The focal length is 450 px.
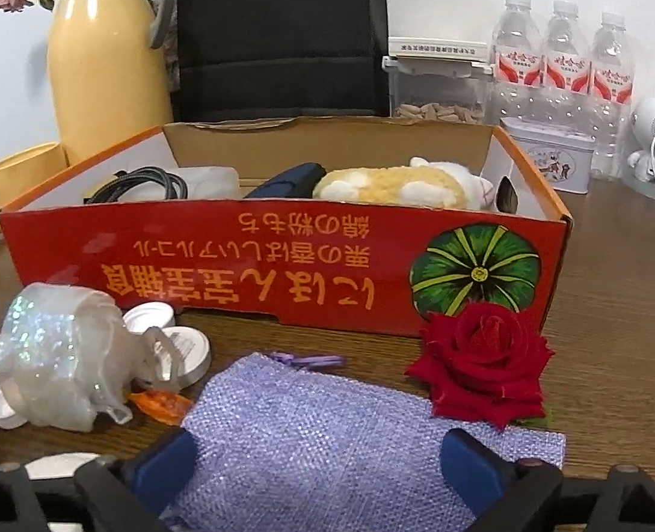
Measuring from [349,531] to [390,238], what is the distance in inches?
4.67

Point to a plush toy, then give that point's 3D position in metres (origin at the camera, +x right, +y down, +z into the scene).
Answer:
(403, 183), at (0.044, -0.049, 0.256)

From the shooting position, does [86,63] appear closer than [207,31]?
Yes

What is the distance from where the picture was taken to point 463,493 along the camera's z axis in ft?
0.364

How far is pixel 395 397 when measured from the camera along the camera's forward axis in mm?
166

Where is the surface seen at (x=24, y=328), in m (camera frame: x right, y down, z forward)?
(-0.117, 0.020, 0.143)

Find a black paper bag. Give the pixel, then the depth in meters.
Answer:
[282,9], 0.458 meters

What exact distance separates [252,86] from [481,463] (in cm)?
50.5

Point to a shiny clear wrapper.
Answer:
[60,357]

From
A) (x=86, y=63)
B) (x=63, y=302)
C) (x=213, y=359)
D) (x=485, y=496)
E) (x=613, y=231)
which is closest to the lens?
(x=485, y=496)

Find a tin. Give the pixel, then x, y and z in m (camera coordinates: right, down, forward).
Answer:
(553, 159), at (0.239, -0.121, 0.425)

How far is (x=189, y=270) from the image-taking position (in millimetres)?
220

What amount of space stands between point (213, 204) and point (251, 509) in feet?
0.432

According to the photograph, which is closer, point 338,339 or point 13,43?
point 338,339

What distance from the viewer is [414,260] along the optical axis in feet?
0.631

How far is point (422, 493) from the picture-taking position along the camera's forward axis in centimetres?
11.9

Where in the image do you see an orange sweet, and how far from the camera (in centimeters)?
(162,403), 16.2 centimeters

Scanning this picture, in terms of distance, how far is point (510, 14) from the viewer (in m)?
0.459

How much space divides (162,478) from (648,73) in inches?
26.38

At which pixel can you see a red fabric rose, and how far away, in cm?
(484, 363), 16.0 cm

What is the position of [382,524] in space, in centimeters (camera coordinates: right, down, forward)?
(1.6, 7.3, 11.2)

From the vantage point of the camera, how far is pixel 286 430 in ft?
0.451

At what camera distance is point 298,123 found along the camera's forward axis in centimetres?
39.6
